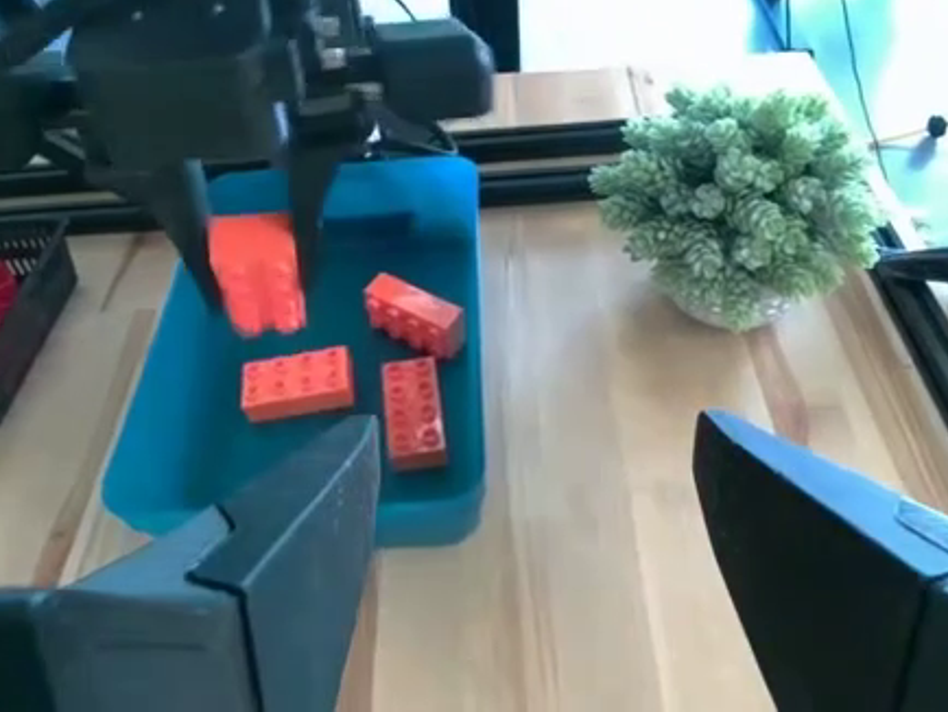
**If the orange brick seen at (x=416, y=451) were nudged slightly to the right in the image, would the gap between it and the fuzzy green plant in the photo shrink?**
yes

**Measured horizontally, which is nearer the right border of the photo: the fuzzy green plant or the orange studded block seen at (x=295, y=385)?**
the fuzzy green plant

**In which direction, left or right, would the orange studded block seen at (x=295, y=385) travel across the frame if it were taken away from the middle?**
left

